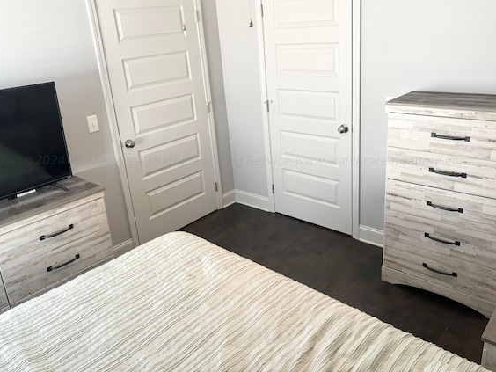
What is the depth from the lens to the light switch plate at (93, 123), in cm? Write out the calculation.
Edges: (91, 115), (94, 132)
True span across the line of sight ≈ 12.5 cm
Span in pixels = √((94 - 91)² + (132 - 115)²) = 17 px
Focal length ≈ 420 px
Depth = focal length × true span / span in pixels = 420 × 12.5 / 17 = 308.8 cm
